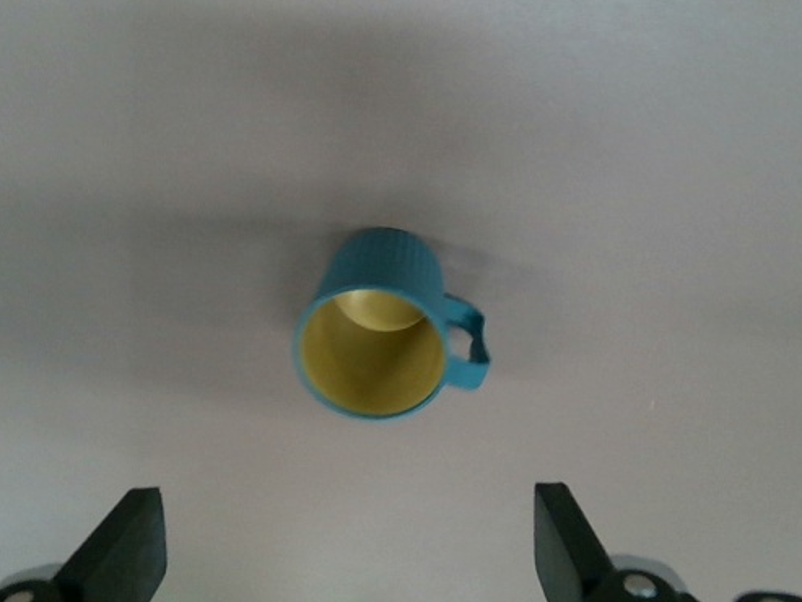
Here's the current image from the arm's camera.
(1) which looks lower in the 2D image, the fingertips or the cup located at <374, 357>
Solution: the fingertips
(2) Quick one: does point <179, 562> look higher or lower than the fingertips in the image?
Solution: lower
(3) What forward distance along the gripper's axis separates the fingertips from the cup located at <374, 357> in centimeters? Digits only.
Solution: 23
